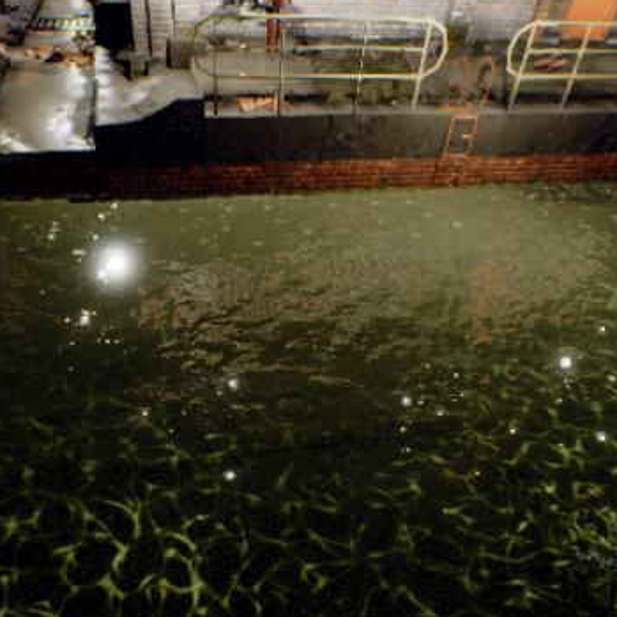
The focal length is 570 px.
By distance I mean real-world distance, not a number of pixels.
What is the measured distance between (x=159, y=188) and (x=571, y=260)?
8730 millimetres

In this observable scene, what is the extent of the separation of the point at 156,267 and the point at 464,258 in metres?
6.13

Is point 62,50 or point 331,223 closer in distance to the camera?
point 331,223

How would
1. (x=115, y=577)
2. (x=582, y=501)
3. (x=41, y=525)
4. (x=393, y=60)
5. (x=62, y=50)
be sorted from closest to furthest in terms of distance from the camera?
1. (x=115, y=577)
2. (x=41, y=525)
3. (x=582, y=501)
4. (x=393, y=60)
5. (x=62, y=50)

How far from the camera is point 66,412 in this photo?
1008 cm

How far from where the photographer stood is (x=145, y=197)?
31.3 ft

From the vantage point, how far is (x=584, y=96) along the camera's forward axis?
11753 mm

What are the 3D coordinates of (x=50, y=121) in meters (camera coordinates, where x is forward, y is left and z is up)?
(9.49, 4.21, 2.96)

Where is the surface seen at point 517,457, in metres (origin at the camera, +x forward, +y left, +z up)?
(10.88, -3.99, -2.90)

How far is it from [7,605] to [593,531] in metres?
9.60

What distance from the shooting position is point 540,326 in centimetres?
1343

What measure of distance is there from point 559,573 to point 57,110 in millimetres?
11073

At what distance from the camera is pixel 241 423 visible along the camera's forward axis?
34.8 feet

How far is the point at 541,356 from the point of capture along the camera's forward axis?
1302 centimetres

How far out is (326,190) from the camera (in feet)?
34.1

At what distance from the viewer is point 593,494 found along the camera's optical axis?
412 inches

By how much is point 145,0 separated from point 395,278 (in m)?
6.55

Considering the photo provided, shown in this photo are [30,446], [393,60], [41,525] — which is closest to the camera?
[41,525]

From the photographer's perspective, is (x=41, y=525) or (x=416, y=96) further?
(x=416, y=96)

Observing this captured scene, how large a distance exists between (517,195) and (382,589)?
769 centimetres

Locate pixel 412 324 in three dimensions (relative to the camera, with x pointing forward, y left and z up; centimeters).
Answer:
(1265, -224, -43)

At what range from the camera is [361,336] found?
12198mm

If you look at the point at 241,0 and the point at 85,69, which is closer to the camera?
the point at 241,0
